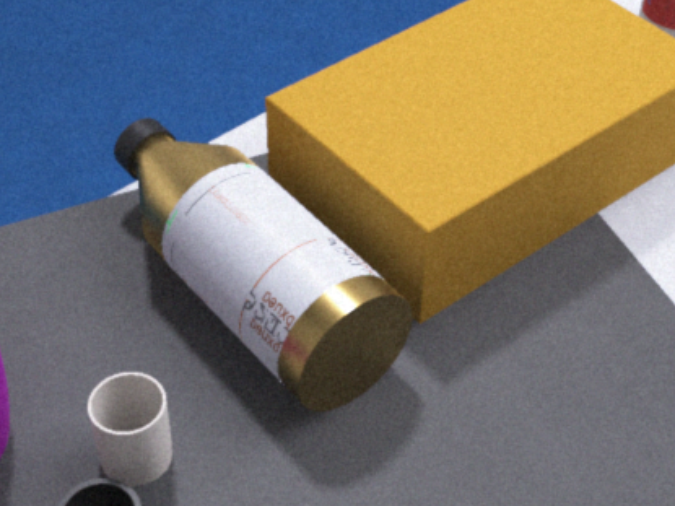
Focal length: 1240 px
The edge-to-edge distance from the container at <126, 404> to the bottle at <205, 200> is 4.7 cm.
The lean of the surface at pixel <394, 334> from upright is 0°.
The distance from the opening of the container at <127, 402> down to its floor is 3.5 cm.
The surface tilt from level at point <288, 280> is 24°.
